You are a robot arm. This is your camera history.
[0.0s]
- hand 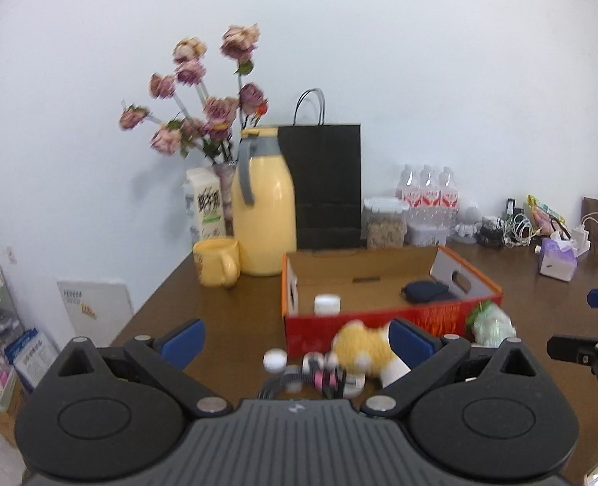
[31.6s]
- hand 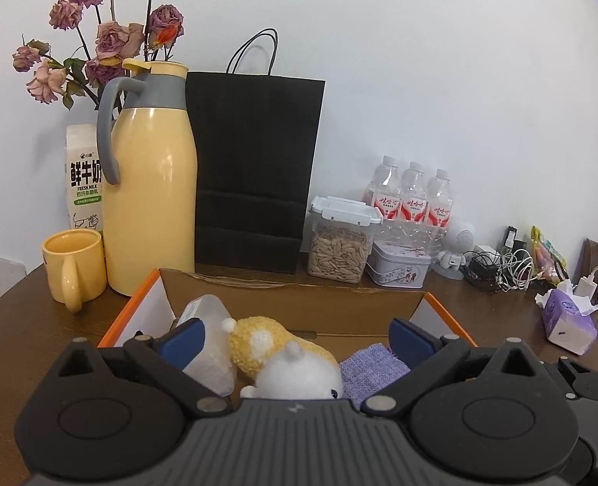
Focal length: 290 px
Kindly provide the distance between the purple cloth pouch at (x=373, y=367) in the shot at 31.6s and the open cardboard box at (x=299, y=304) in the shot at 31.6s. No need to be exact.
From the purple cloth pouch at (x=373, y=367) in the shot at 31.6s to the open cardboard box at (x=299, y=304) in the shot at 31.6s it is 11 centimetres.
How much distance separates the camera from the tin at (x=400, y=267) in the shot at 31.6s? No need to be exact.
In camera coordinates, the tin at (x=400, y=267) in the shot at 31.6s has a depth of 50 centimetres.
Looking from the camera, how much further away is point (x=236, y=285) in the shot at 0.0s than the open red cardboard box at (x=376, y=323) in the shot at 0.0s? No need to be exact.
Measured from the camera, point (x=236, y=285) in the shot at 0.0s sits behind the open red cardboard box at (x=376, y=323) in the shot at 0.0s by 24 centimetres.
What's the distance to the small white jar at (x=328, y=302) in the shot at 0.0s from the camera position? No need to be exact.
The distance from the camera to the small white jar at (x=328, y=302) in the shot at 0.0s is 44 centimetres.
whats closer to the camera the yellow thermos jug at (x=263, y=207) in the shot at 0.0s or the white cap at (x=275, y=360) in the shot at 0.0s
Comparing how far the yellow thermos jug at (x=263, y=207) in the shot at 0.0s and the white cap at (x=275, y=360) in the shot at 0.0s are from the camera, the nearer is the white cap.
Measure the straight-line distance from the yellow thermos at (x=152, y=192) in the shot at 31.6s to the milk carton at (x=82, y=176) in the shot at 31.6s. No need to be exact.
The distance from the yellow thermos at (x=152, y=192) in the shot at 31.6s to the milk carton at (x=82, y=176) in the shot at 31.6s is 19 centimetres.
